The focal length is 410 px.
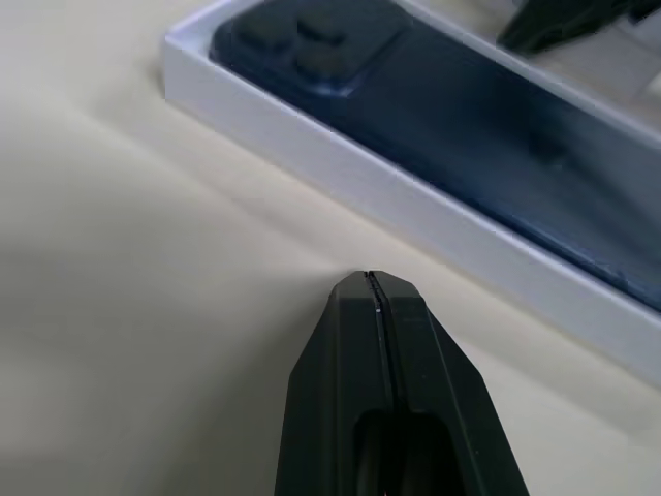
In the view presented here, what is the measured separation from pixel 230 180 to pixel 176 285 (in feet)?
0.10

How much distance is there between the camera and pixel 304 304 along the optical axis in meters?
0.10

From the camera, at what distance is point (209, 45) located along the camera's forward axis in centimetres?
10.8

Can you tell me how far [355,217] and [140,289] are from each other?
2.14 inches

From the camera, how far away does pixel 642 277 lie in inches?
3.98

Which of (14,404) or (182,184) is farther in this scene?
(182,184)

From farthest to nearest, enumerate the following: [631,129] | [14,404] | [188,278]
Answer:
[631,129], [188,278], [14,404]

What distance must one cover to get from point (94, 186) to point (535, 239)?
0.11m

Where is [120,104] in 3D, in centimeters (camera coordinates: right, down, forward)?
(-5.8, -4.0, 11.0)

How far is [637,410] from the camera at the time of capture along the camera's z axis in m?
0.10

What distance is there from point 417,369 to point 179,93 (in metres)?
0.09

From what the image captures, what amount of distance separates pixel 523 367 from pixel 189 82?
0.368 feet

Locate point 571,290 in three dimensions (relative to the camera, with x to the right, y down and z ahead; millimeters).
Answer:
(58, 10, 99)

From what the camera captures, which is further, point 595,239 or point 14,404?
point 595,239

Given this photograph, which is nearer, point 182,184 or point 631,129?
point 182,184

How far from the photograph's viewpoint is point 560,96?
14.6 cm

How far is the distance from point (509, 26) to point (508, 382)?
14.8 centimetres

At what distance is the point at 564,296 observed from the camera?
0.10m

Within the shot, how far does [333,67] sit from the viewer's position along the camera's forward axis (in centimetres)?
11.0

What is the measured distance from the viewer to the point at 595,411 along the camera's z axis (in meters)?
0.10

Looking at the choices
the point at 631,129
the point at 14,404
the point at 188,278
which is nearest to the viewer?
the point at 14,404

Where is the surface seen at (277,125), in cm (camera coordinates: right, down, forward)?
(-1.4, -3.2, 10.4)

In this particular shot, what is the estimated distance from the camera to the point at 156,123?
0.11 metres
